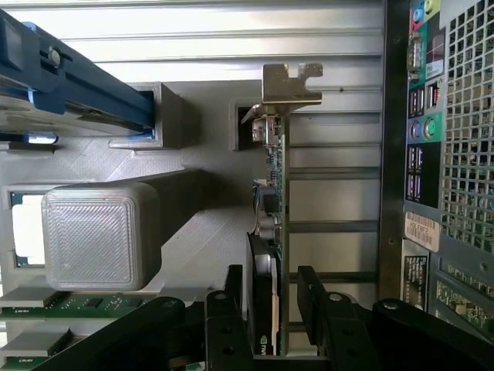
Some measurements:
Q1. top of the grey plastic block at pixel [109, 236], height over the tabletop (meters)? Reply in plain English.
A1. It reaches 0.143m.

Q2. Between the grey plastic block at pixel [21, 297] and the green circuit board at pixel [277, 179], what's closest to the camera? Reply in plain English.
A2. The green circuit board, I think.

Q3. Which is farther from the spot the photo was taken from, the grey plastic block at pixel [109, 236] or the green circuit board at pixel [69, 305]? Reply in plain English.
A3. The green circuit board.

